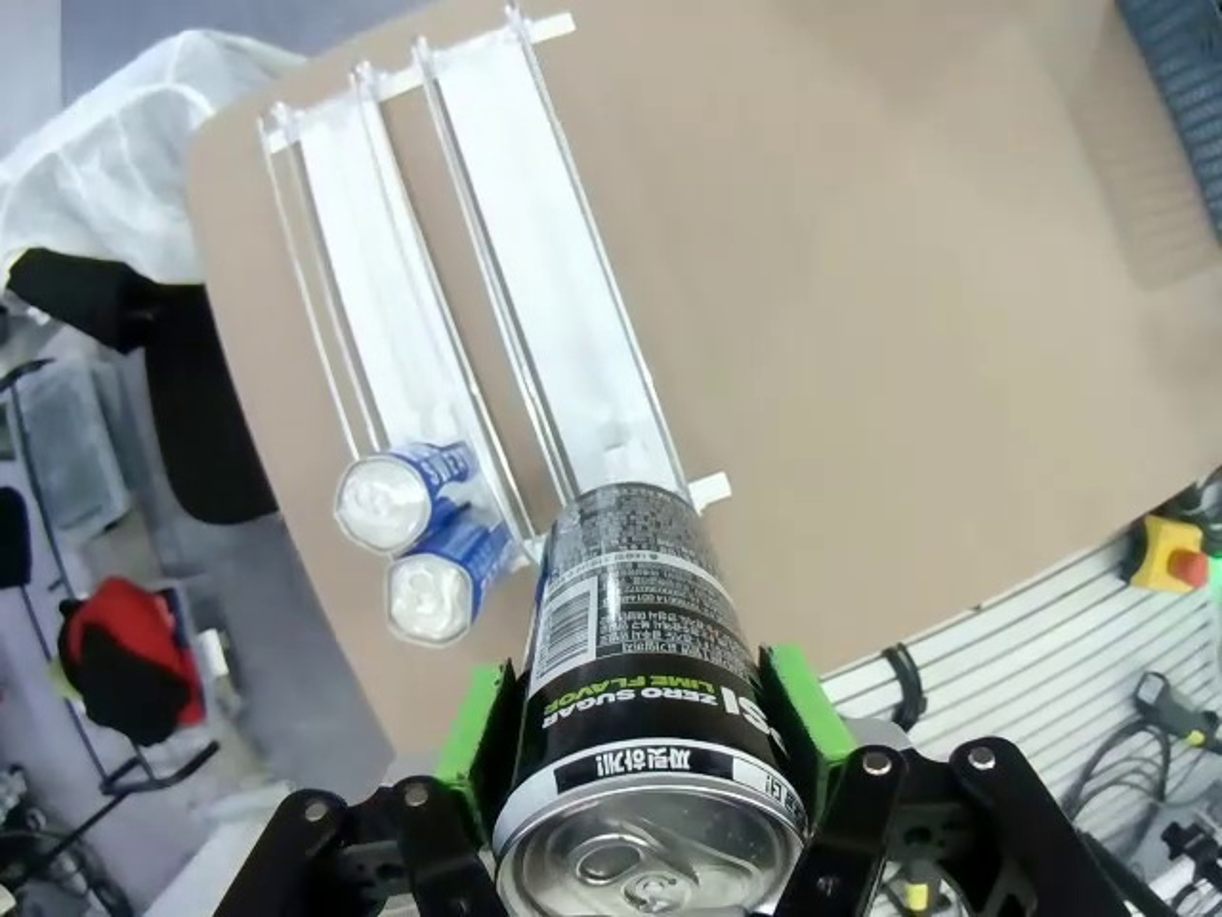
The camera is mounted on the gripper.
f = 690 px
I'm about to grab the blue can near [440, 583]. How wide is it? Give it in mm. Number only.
47

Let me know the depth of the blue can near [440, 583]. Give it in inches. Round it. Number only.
13

